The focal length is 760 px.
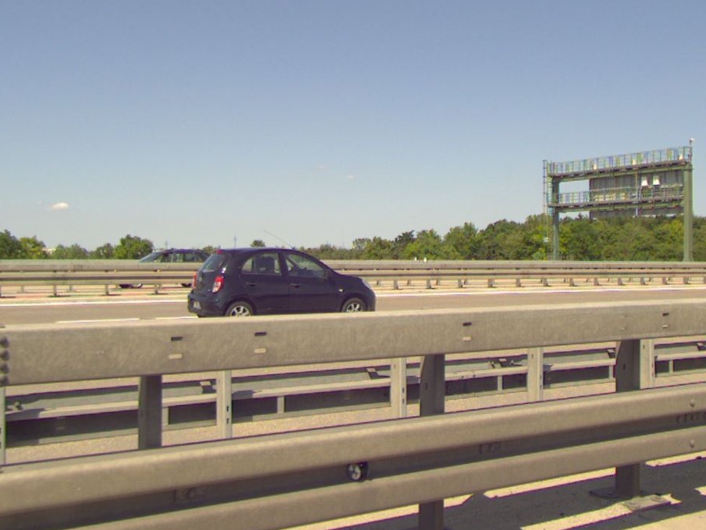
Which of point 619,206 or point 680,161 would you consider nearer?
point 680,161

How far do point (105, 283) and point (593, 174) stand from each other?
215 feet

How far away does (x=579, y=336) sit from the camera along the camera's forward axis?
374 cm

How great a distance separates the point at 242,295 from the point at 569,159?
63.9 meters

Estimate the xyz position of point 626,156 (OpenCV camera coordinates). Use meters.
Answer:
(24.59, -9.41, 68.61)

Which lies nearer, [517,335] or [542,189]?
[517,335]

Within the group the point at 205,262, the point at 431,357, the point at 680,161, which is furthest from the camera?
the point at 680,161

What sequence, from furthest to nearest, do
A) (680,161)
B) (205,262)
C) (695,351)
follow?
(680,161), (205,262), (695,351)

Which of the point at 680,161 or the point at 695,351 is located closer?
the point at 695,351

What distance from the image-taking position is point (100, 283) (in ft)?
41.3

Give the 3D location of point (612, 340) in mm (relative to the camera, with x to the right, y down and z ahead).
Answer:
(1430, 398, 4239)

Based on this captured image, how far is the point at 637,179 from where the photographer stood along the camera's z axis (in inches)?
2653

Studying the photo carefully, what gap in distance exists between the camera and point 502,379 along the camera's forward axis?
20.7 ft

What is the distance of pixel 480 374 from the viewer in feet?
20.3

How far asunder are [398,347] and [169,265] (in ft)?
36.3

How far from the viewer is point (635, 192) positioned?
66.7 m

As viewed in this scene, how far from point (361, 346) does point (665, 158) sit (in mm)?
67018

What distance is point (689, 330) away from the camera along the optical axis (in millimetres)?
4178

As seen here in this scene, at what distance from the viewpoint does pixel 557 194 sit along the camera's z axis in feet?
247

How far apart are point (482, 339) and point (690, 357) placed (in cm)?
508

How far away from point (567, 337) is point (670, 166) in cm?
6683

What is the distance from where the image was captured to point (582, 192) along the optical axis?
235ft

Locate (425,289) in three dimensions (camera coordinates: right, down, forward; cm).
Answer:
(224, 71, 2365)
